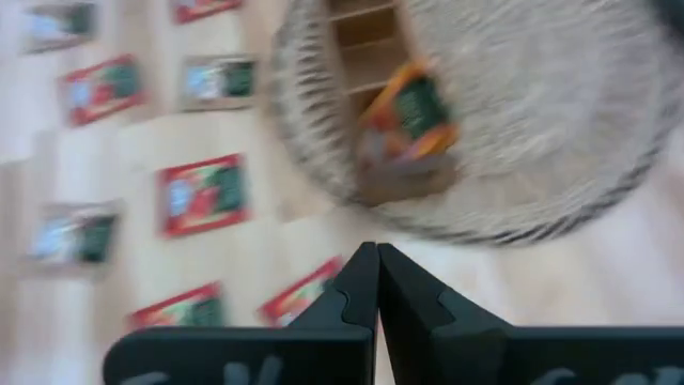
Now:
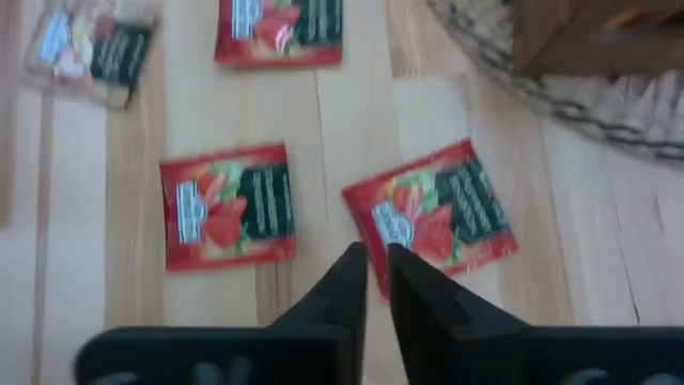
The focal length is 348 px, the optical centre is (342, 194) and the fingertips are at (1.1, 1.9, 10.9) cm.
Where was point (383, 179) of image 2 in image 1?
[284, 295]
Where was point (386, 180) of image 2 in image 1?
[286, 296]
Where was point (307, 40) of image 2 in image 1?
[225, 207]
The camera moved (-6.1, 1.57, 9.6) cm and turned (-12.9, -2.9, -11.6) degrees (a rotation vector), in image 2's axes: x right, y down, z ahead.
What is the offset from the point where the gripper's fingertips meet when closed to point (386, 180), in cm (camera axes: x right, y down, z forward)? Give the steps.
Same point in image 1: (286, 296)
Lens distortion: small
Corrected for the turn = (286, 296) rotated by (12.9, 2.9, 11.6) degrees = (295, 204)
Parallax in x = 295 - 386 = -91 px
Pixels from centre = 295 - 342 = -47 px
Depth = (focal length × move right - pixels from centre × move ahead) / parallax = (348 × (-6.1) - (-47) × 9.6) / (-91) = (-2122.8 - (-451.2)) / (-91) = -1671.6 / (-91) = 18.4 cm
Right of the camera = (x - centre x) × depth / focal length = (386 - 342) × 18.4 / 348 = 2.3 cm
Down from the camera = (y - centre y) × depth / focal length = (180 - 194) × 18.4 / 348 = -0.7 cm
From the fingertips = (right, down, depth) - fingertips = (2.3, -0.7, 18.4) - (1.1, 1.9, 10.9) = (1.2, -2.6, 7.5) cm
Between the fingers? no
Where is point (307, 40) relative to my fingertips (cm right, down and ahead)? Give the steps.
Same point in image 1: (225, 207)
Lens distortion: small
Corrected for the turn = (225, 207) rotated by (12.9, 2.9, 11.6) degrees = (249, 106)
Parallax in y = 106 - 40 = 66 px
Pixels from centre = 106 - 194 = -88 px
Depth = (focal length × move down - pixels from centre × move ahead) / parallax = (348 × 1.57 - (-88) × 9.6) / 66 = (546.36 - (-844.8)) / 66 = 1391.16 / 66 = 21.1 cm
Right of the camera = (x - centre x) × depth / focal length = (307 - 342) × 21.1 / 348 = -2.1 cm
Down from the camera = (y - centre y) × depth / focal length = (40 - 194) × 21.1 / 348 = -9.3 cm
From the fingertips = (right, down, depth) - fingertips = (-2.1, -9.3, 21.1) - (1.1, 1.9, 10.9) = (-3.2, -11.2, 10.2) cm
Between the fingers? no
